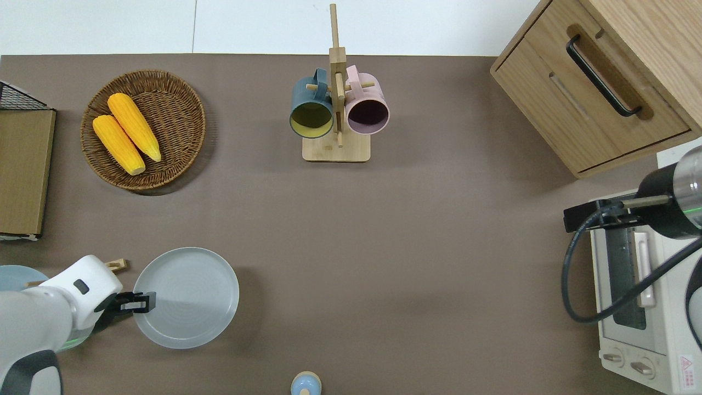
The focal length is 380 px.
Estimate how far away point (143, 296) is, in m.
0.607
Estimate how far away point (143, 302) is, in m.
0.605
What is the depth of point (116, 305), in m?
0.571
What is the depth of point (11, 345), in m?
0.387
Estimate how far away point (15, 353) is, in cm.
39.3
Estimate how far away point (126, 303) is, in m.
0.593
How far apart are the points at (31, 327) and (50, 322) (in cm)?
3.1
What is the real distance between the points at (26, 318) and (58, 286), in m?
0.084
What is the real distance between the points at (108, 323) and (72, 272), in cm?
11.1
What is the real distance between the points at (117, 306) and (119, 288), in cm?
8.7
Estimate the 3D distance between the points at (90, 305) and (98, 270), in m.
0.044
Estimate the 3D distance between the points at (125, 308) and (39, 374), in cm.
18.9
